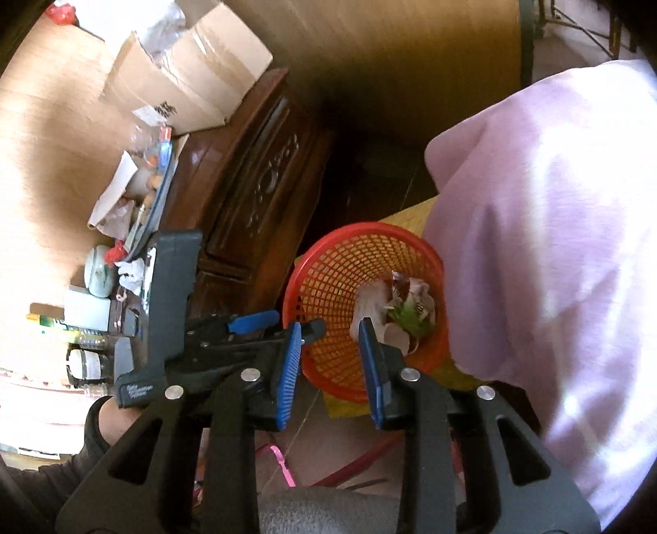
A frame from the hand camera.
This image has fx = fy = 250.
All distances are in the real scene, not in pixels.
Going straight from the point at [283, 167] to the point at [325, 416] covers 64.4 centimetres.
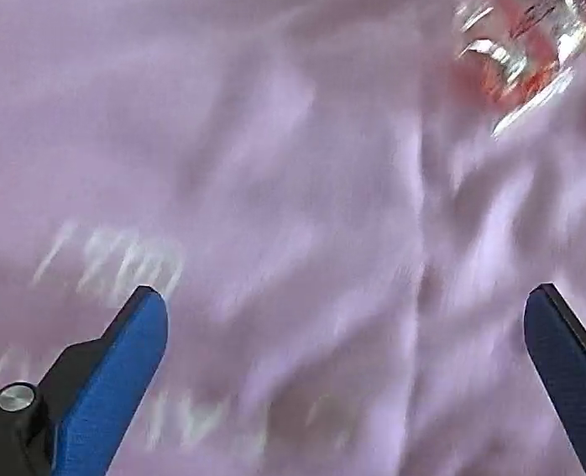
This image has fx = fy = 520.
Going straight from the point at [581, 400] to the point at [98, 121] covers 20.2 centimetres.
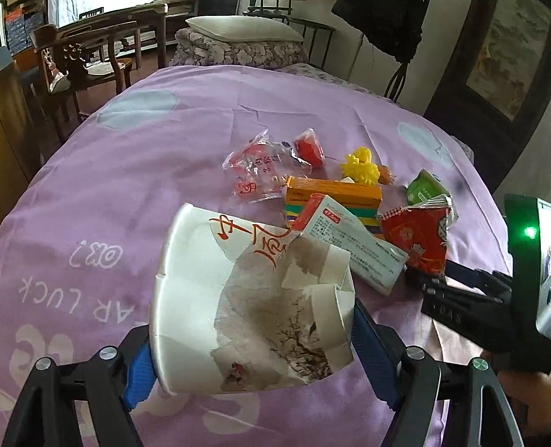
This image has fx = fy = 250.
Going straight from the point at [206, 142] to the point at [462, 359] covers 41.9 centimetres.
